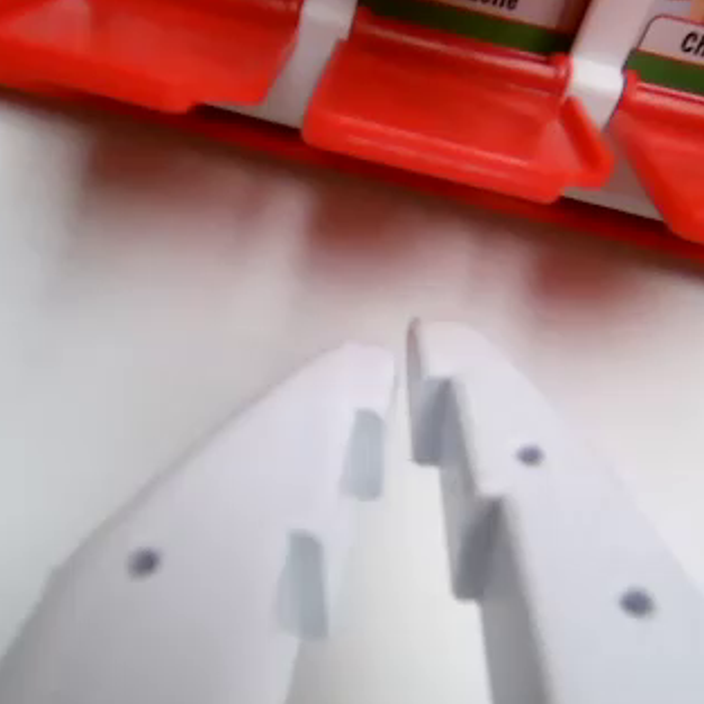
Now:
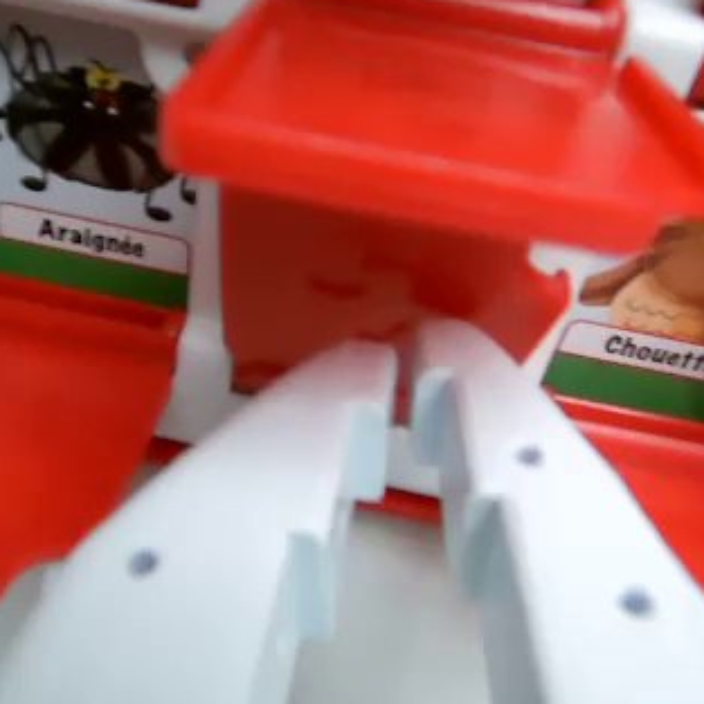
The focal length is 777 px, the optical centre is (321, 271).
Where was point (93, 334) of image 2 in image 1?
[224, 1]
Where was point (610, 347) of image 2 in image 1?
[686, 45]
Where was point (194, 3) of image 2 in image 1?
out of view
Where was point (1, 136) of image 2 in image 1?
out of view
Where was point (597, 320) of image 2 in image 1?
[677, 15]
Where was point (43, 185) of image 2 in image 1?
out of view
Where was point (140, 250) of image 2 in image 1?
out of view
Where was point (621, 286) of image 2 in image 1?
out of view
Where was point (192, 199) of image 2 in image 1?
out of view
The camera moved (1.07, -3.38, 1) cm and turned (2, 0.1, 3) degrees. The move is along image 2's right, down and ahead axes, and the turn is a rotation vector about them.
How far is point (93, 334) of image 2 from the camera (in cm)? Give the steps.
Same point in image 1: (224, 1)
Lens distortion: small
With the camera's turn undone = (224, 1) rotated by (-2, -0.1, -3) degrees = (211, 36)
Shift in y = 36 − 334 = -298 px
Pixels from centre = 36 − 271 = -235 px
Depth = (focal length × move down − pixels from centre × move ahead) / shift = (777 × (-3.38) − (-235) × 1) / (-298) = (-2626.26 − (-235)) / (-298) = -2391.26 / (-298) = 8.0 cm
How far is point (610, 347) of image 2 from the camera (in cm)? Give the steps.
Same point in image 1: (686, 45)
Lens distortion: small
With the camera's turn undone = (686, 45) rotated by (-2, -0.1, -3) degrees = (669, 56)
Shift in y = 56 − 347 = -291 px
Pixels from centre = 56 − 271 = -215 px
Depth = (focal length × move down − pixels from centre × move ahead) / shift = (777 × (-3.38) − (-215) × 1) / (-291) = (-2626.26 − (-215)) / (-291) = -2411.26 / (-291) = 8.3 cm
